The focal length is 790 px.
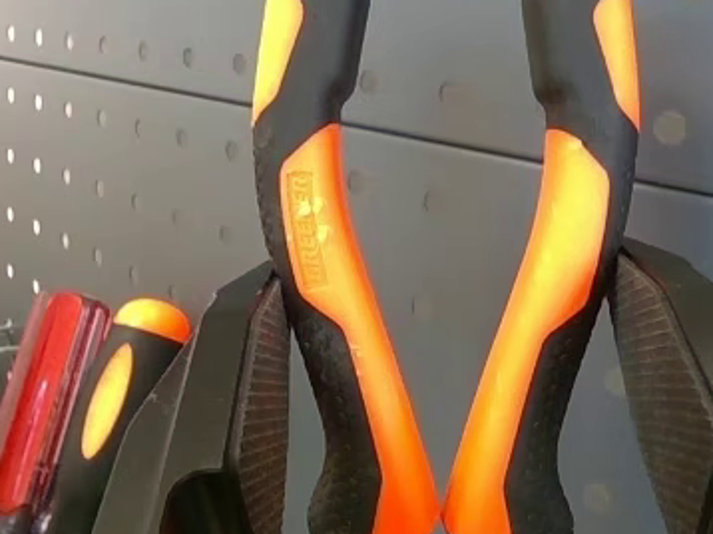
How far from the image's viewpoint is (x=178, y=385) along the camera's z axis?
0.107 m

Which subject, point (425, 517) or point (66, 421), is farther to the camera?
point (66, 421)

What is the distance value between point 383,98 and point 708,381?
112mm

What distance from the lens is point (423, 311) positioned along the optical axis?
0.612 ft

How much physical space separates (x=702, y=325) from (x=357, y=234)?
10.7 centimetres

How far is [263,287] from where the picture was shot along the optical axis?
126mm

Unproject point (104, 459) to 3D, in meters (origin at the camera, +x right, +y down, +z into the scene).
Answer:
(-0.068, 0.052, 0.220)

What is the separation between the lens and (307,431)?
0.791 feet

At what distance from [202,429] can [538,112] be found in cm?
9.6

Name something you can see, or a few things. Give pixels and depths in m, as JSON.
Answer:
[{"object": "pliers", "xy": [556, 246], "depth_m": 0.117}]

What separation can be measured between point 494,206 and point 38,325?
0.145 metres

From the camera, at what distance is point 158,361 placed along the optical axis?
0.231m

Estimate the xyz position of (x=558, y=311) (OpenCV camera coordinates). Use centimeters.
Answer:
(3.0, 0.7, 11.6)

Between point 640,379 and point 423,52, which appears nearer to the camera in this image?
point 640,379

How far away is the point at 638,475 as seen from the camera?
154 mm

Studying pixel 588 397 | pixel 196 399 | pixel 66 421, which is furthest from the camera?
pixel 66 421

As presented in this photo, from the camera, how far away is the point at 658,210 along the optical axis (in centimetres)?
14.2

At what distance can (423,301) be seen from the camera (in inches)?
7.33
